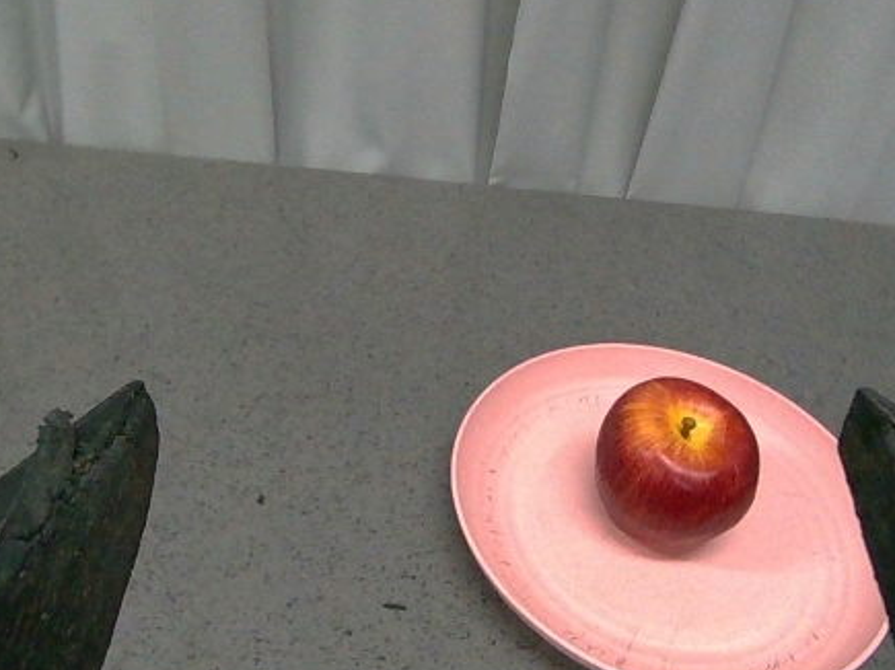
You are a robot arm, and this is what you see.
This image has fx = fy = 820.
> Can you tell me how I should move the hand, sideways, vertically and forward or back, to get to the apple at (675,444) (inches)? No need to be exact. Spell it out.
Right: four inches, down: eight inches and forward: eight inches
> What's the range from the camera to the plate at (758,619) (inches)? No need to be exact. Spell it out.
Fifteen inches
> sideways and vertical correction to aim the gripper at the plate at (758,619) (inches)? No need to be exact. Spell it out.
Right: six inches and down: eleven inches
